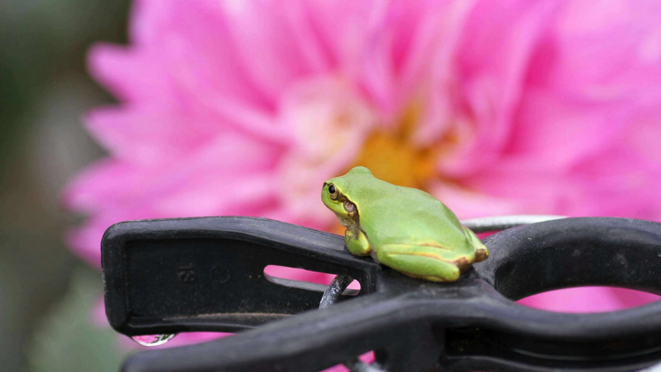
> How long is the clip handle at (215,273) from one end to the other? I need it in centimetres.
Around 4.3 centimetres
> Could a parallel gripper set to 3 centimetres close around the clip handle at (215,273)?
Yes
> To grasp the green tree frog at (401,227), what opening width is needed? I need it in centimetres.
Around 1.3 centimetres
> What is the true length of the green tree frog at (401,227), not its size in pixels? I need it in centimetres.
Around 2.7 centimetres
